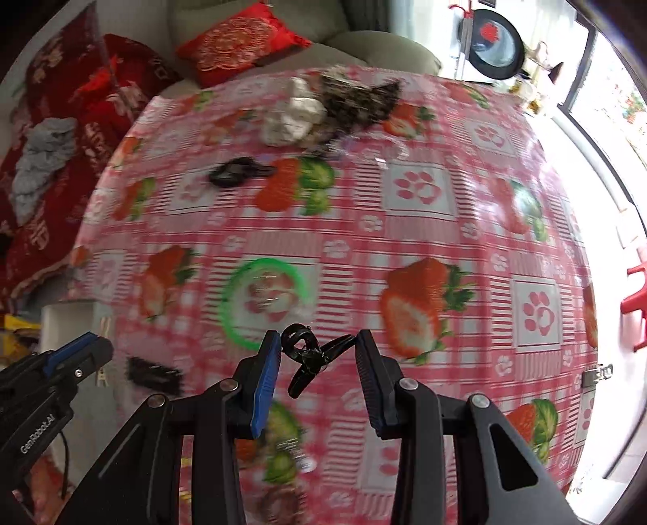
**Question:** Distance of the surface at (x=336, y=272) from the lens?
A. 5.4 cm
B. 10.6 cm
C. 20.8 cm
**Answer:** C

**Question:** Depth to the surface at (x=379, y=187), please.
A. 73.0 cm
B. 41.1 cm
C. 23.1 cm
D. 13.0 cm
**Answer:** C

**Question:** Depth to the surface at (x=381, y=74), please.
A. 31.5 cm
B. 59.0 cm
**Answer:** A

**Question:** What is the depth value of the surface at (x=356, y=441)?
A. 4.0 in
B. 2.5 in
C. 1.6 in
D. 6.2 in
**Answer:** D

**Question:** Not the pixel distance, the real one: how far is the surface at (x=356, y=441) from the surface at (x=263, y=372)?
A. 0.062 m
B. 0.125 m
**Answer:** B

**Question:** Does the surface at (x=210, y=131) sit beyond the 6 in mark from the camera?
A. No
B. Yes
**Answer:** B

